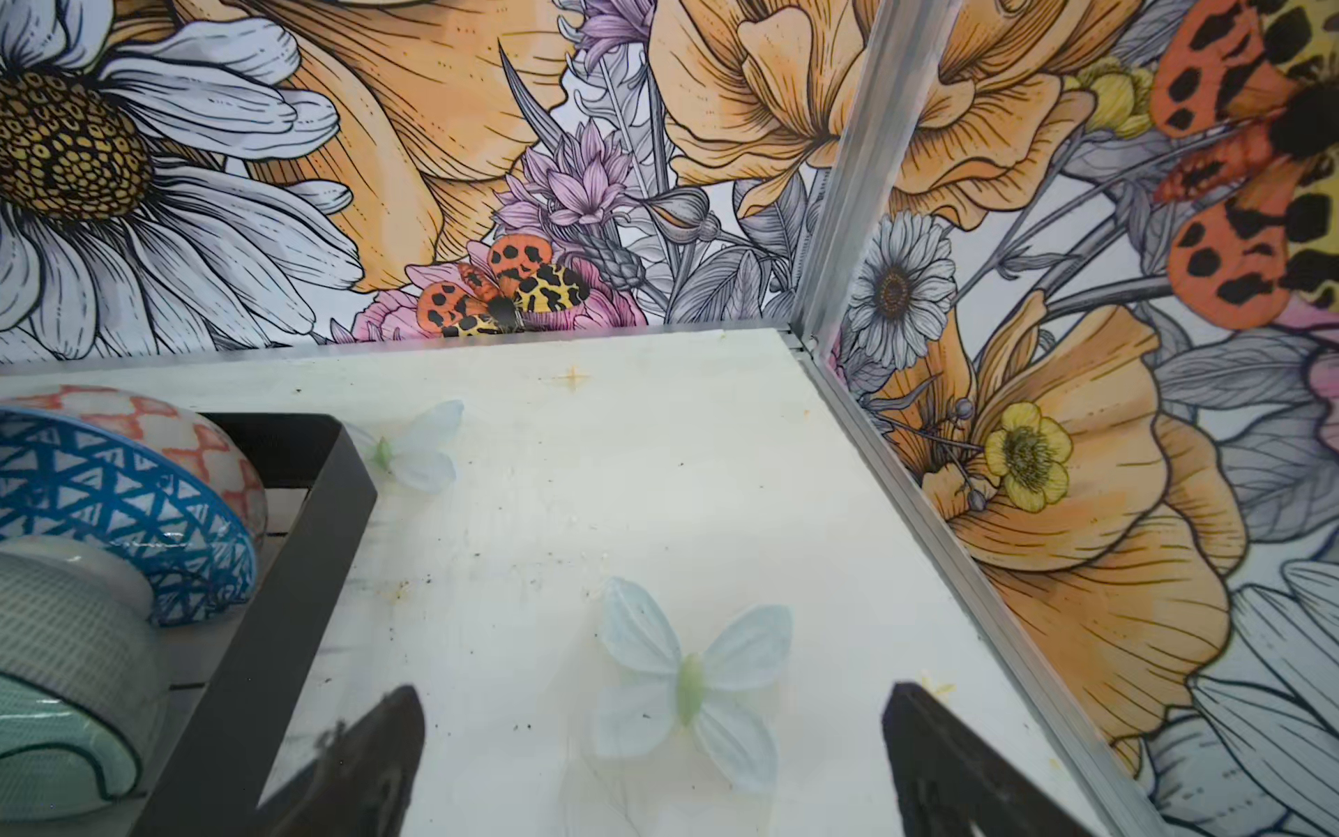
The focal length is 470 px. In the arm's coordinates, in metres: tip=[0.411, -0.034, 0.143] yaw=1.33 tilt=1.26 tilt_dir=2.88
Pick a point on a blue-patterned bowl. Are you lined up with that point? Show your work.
Blue-patterned bowl: at (160, 513)
Going straight down, the gripper lands at: (632, 833)
Offset right in the image: about -0.188 m
Offset up in the image: about 0.083 m
Image right, in the arm's axes = (cos(yaw), sin(yaw)) = (cos(1.33), sin(1.33)) = (0.238, 0.971)
Image up, in the arm's axes = (-sin(yaw), cos(yaw)) = (-0.971, 0.238)
Move = offset right * image right + offset up * image up = -0.188 * (0.238, 0.971) + 0.083 * (-0.971, 0.238) = (-0.125, -0.163) m
New position = tip + move = (0.411, -0.034) + (-0.125, -0.163) = (0.286, -0.197) m
Distance to move = sqrt((-0.125)^2 + (-0.163)^2) = 0.205 m
Lined up (within 0.02 m)? 0.205 >= 0.02, so no
